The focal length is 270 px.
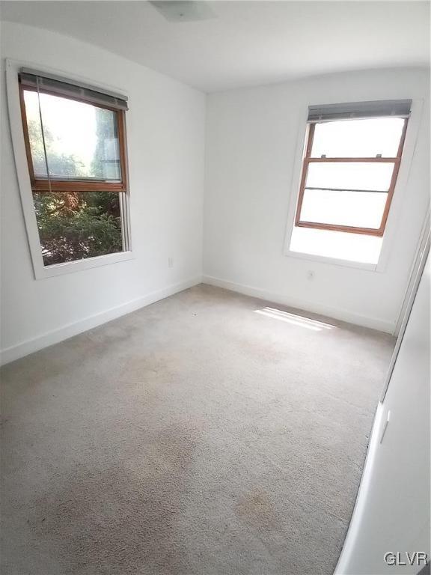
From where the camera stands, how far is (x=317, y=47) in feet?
6.57

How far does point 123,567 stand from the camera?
1051 millimetres

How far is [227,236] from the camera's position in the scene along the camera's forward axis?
12.0 feet

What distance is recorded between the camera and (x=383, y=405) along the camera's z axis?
169cm

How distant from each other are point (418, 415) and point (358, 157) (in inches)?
108

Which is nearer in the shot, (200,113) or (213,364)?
(213,364)

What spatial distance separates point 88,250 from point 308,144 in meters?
2.52

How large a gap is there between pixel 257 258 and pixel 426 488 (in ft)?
10.2

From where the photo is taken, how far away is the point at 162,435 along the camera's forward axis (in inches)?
63.2

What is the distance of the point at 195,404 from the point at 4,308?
1.61m

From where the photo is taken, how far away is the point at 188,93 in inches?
121

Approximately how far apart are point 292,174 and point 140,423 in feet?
9.15

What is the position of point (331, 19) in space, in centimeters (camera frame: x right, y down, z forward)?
(69, -158, 162)

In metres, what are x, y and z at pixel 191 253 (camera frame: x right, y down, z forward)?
(-0.33, -0.47, 3.79)

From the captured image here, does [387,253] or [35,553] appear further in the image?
[387,253]

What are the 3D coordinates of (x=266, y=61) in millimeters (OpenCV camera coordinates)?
(423, -1889, 2299)

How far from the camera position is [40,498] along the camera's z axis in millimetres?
1267

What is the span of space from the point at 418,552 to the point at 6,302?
2540 mm

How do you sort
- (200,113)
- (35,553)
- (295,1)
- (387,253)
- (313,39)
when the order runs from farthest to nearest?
(200,113) → (387,253) → (313,39) → (295,1) → (35,553)

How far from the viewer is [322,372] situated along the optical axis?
87.7 inches

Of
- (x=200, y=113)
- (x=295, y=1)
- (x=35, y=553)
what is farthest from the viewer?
(x=200, y=113)

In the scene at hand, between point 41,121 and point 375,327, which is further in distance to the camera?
point 375,327

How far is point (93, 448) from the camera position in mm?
1509
